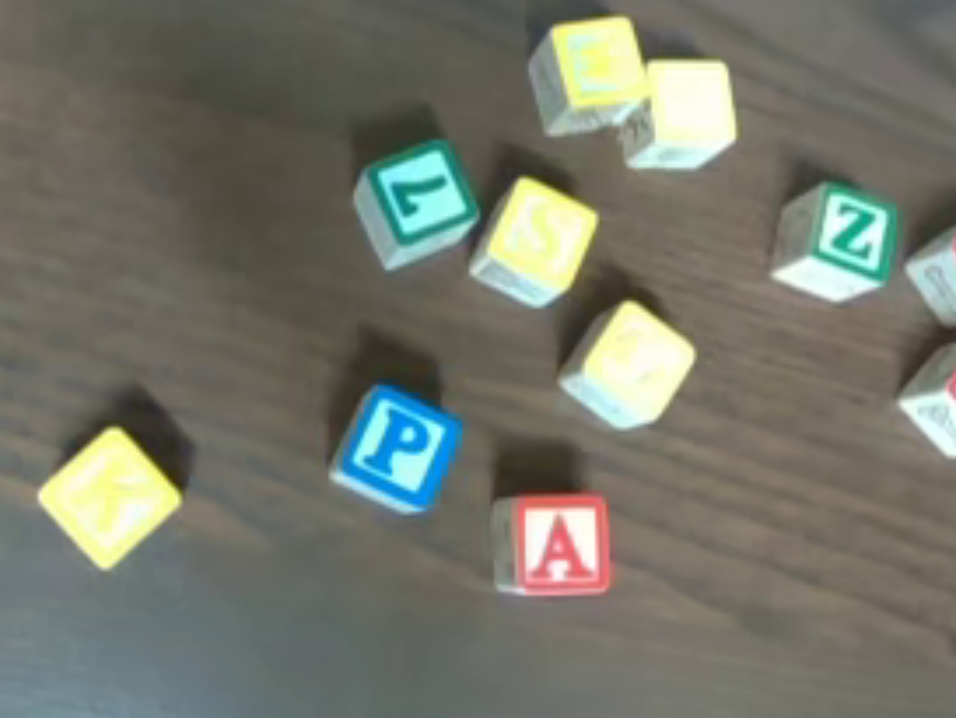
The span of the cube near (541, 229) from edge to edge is 32 millimetres.
